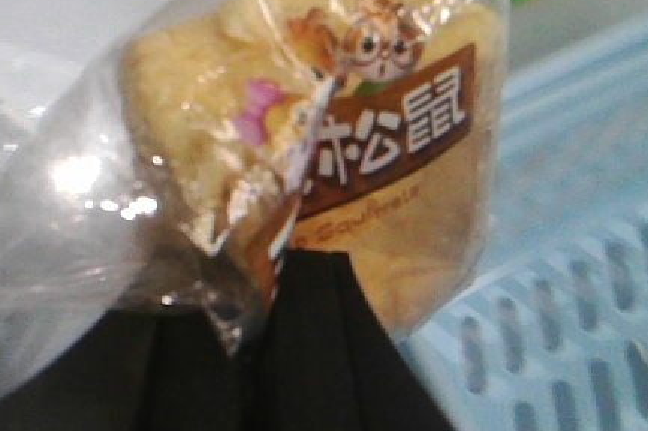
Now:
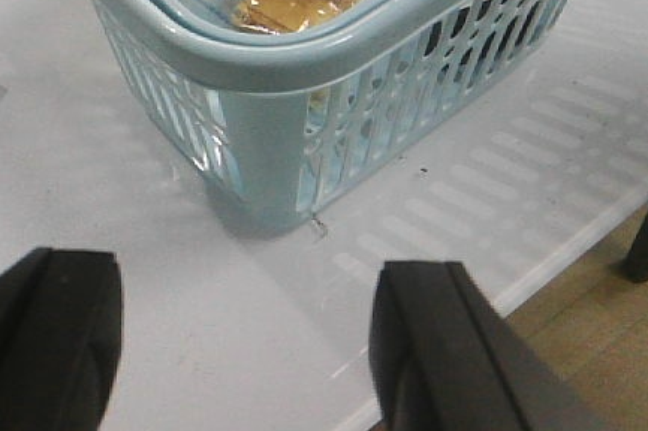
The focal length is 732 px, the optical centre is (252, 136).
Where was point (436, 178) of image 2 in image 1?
out of view
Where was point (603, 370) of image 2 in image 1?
out of view
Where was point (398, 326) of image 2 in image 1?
on the gripper
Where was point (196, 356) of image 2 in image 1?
out of view
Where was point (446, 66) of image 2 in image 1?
out of view
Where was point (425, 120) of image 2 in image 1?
out of view
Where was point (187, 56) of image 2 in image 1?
out of view
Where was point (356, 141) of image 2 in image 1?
out of view
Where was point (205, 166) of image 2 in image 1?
out of view
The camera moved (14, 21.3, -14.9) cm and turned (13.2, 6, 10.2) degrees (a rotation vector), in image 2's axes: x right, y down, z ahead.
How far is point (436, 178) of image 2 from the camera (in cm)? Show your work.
Same point in image 1: out of view, so can't triangulate
Depth ≈ 45.0 cm
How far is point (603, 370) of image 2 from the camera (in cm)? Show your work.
Same point in image 1: out of view, so can't triangulate
Depth ≈ 115.8 cm
